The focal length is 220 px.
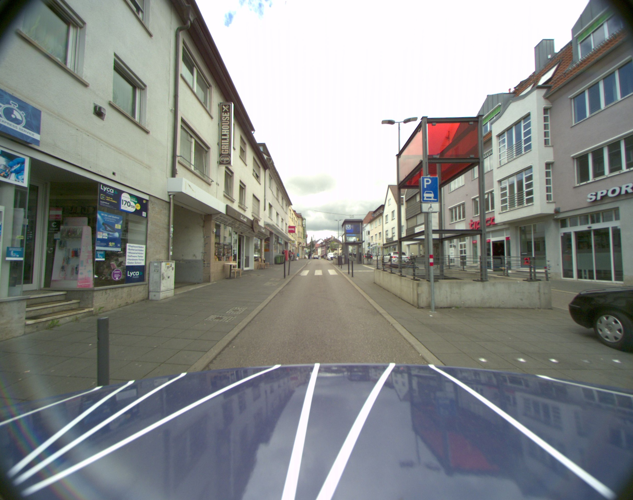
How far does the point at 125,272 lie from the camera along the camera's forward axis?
547 centimetres

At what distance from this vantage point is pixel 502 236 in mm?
15452

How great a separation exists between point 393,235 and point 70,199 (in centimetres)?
3757

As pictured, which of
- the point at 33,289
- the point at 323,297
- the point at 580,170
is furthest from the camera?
the point at 580,170

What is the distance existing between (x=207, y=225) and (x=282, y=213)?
741 inches

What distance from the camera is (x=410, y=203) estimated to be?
103ft

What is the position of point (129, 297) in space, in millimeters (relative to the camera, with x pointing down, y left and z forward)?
(1113, 4694, 5548)

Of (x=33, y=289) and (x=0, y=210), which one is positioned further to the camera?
(x=33, y=289)

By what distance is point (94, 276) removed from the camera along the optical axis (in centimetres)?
547

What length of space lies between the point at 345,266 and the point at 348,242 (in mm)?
3512

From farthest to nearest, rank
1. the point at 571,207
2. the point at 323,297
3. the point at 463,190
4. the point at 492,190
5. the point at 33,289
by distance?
the point at 463,190
the point at 492,190
the point at 571,207
the point at 323,297
the point at 33,289

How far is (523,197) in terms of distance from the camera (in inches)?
503

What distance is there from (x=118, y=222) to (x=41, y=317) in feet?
10.6

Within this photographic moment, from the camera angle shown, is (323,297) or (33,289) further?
(323,297)

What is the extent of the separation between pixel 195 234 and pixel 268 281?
4.03 metres

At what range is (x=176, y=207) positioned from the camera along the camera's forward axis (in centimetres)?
769

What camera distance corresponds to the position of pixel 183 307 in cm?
623

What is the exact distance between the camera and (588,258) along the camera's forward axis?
38.6 feet

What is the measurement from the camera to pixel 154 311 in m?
5.61

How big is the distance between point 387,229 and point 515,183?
91.1ft

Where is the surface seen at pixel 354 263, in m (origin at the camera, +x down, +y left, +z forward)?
(1.21, -4.16, 24.80)

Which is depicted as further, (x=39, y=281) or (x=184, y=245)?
(x=184, y=245)

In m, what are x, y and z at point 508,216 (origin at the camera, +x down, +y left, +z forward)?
(-2.24, -11.81, 13.75)
